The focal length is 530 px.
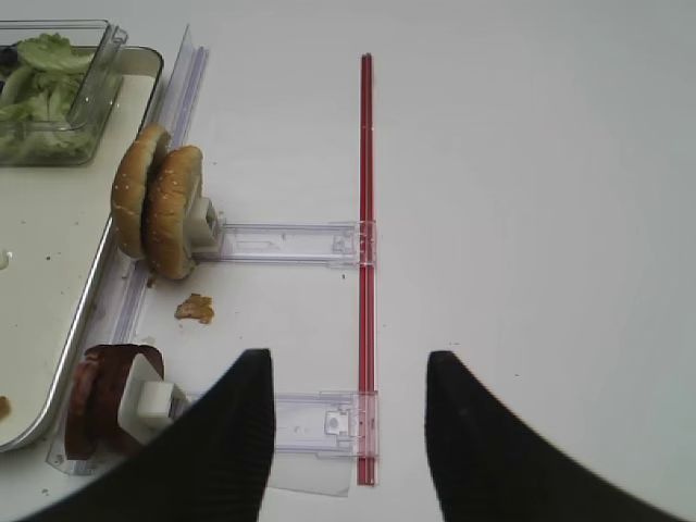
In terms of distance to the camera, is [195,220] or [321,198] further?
[321,198]

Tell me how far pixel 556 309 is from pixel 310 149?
188 mm

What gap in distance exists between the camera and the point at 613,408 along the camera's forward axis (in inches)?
10.57

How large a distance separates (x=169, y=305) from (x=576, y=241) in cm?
24.4

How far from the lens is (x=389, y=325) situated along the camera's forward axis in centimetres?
29.5

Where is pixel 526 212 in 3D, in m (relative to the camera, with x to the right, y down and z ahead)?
(0.110, -0.020, 0.334)

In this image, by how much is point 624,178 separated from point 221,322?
27.0 cm

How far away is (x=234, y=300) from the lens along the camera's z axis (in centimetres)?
30.7

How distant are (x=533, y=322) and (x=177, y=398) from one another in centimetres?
18.9

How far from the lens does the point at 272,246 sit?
1.069 ft

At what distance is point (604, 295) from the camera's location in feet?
0.993

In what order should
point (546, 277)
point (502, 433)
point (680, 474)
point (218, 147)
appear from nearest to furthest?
point (502, 433) < point (680, 474) < point (546, 277) < point (218, 147)

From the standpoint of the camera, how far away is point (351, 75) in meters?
0.406

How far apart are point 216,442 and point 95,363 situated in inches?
6.73

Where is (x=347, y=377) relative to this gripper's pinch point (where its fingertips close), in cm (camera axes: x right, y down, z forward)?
(-0.2, 4.6, 16.0)

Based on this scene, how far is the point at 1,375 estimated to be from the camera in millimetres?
276

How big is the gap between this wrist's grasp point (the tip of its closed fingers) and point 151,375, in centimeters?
15.5

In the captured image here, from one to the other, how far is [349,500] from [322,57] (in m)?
0.317

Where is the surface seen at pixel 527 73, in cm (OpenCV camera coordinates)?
(13.4, -13.0, 40.6)

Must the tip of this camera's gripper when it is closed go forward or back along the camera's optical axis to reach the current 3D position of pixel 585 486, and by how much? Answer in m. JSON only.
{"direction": "back", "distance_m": 0.055}

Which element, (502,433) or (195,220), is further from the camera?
(195,220)

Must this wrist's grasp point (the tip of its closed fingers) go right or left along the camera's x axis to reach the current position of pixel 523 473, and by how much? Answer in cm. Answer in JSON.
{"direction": "right", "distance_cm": 2.3}

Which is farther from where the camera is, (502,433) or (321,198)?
(321,198)

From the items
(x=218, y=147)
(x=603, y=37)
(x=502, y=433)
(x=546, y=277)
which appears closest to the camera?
(x=502, y=433)

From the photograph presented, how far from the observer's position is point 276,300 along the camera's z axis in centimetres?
30.7

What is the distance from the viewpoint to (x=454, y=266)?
0.314 m

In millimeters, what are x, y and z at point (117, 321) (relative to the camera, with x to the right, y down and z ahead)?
(-132, 43, 302)
